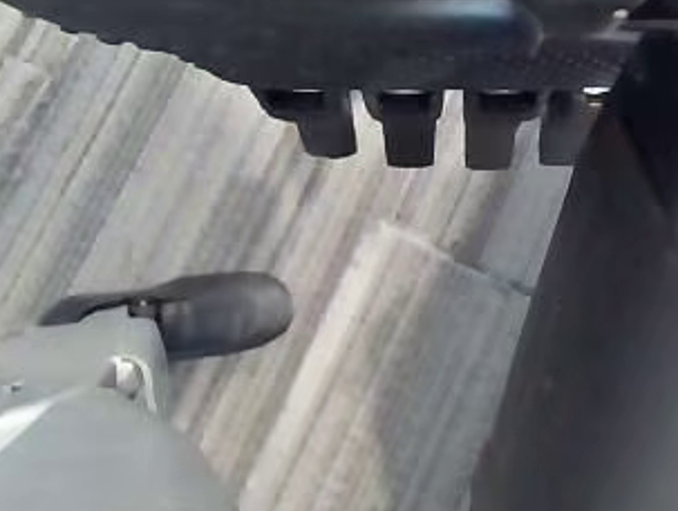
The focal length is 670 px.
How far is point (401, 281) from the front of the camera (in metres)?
0.599

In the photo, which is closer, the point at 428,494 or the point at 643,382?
the point at 643,382

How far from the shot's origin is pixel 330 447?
0.612 m

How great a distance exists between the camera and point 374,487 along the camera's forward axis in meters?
0.616

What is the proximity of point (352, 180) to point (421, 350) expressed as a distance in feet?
0.544

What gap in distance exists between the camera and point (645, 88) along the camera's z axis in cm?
5.5

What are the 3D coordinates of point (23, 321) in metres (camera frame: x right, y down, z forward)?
(-0.253, 0.052, 0.599)

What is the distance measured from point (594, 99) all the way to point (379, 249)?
0.510 meters

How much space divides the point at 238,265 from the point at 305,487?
8.05 inches

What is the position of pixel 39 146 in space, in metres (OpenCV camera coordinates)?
(-0.241, -0.090, 0.584)

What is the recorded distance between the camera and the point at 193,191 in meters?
0.589

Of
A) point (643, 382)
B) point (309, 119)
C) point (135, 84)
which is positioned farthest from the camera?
point (135, 84)

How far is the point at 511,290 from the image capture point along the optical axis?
59.9 centimetres

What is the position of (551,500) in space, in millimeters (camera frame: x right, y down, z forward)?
(20, 23, 61)

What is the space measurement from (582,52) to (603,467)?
4.2 cm

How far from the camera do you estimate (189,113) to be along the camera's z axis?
1.906 feet

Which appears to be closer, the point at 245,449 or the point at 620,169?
the point at 620,169

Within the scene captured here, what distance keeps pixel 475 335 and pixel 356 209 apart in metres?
0.158

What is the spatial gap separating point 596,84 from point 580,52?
12mm

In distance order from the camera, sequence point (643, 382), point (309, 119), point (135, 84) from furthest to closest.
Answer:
point (135, 84), point (309, 119), point (643, 382)

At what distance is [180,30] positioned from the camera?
0.226 ft

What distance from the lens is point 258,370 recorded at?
0.606 meters

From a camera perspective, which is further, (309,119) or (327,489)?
(327,489)
